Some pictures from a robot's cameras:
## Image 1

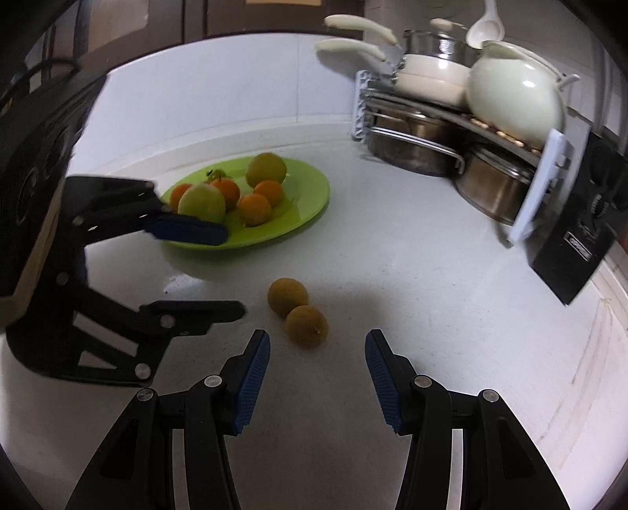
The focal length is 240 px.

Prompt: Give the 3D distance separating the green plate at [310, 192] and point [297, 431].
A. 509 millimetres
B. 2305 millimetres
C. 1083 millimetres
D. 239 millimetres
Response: D

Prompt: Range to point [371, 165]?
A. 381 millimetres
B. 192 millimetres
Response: A

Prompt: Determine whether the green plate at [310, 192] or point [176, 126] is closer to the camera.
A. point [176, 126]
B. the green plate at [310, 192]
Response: B

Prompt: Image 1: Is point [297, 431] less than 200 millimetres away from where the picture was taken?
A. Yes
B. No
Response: A

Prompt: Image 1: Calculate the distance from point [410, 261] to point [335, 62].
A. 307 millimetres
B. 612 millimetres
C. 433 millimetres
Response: C

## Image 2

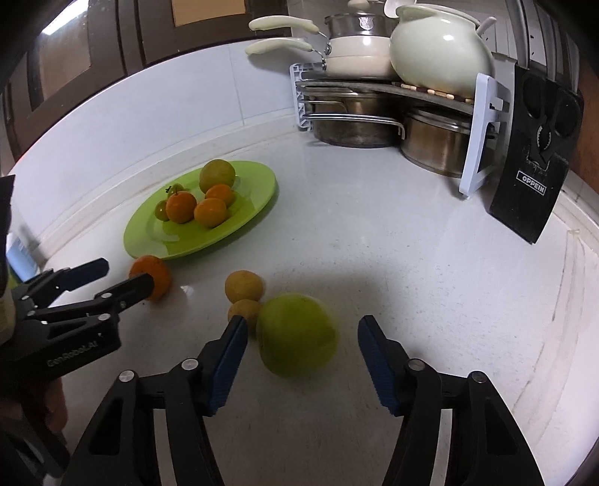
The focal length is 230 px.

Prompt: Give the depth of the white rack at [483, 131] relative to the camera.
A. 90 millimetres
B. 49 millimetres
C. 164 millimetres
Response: C

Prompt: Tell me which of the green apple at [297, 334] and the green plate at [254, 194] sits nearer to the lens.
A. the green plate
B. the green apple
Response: B

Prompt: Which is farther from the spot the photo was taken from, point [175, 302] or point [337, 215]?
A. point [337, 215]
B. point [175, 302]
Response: A

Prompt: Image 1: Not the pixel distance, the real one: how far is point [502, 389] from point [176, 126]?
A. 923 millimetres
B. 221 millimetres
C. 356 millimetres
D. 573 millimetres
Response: D

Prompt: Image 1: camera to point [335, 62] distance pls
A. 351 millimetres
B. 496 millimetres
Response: A

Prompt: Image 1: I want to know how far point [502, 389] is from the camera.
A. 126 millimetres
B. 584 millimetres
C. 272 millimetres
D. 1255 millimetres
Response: A

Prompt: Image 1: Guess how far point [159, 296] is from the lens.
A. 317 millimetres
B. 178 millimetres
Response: B

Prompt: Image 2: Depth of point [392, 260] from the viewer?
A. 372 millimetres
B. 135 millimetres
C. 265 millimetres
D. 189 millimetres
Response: D

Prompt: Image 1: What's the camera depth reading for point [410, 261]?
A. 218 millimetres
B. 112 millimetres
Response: A

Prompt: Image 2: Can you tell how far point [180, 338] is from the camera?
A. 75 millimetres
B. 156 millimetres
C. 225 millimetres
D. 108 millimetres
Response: B

